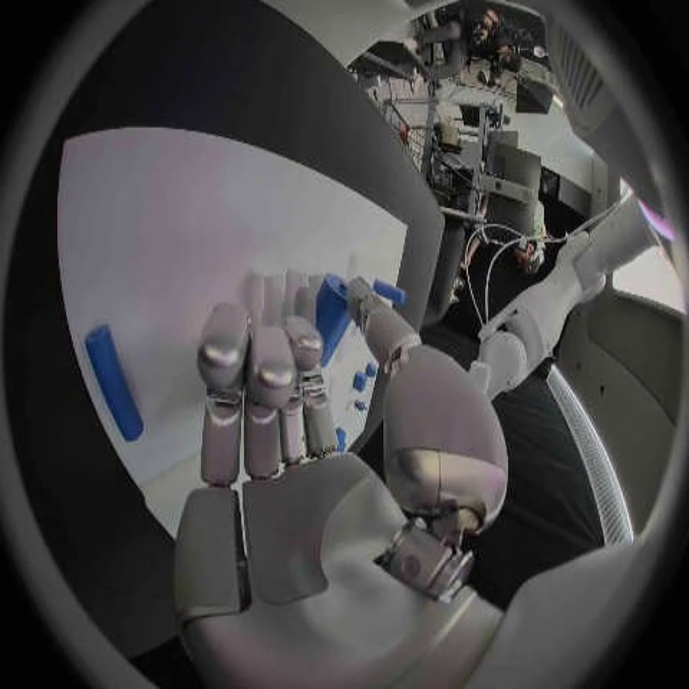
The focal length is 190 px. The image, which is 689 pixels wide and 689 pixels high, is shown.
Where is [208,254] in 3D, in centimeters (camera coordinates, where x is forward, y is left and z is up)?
(9.0, 7.3, 4.0)

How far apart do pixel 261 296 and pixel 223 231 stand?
4.6 cm

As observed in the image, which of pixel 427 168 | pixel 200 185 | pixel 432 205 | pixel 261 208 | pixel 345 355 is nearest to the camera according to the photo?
pixel 200 185

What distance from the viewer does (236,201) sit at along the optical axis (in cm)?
9.2

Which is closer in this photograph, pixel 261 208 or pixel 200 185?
pixel 200 185

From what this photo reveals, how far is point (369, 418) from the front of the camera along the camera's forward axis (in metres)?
0.513

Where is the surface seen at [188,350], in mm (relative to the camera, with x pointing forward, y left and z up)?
(97, 91, -4)

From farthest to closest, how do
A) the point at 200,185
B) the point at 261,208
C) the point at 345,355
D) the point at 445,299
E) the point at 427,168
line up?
the point at 445,299 → the point at 427,168 → the point at 345,355 → the point at 261,208 → the point at 200,185

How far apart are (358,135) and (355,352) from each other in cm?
21.5

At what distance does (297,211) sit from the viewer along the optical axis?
0.128 metres

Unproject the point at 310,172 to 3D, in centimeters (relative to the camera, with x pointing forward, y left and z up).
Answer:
(12.3, 2.1, 10.3)

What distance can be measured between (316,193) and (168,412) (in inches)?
6.49

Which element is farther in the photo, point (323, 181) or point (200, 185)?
point (323, 181)

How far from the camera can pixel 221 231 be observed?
0.301 feet

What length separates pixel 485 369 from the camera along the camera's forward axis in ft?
0.857

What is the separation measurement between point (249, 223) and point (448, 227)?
141.3 centimetres

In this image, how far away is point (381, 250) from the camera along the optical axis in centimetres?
24.5

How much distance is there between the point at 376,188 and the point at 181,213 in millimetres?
204

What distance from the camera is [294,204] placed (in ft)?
0.406

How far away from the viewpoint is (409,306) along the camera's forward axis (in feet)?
1.533

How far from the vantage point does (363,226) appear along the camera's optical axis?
197mm

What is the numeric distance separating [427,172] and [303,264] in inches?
51.32
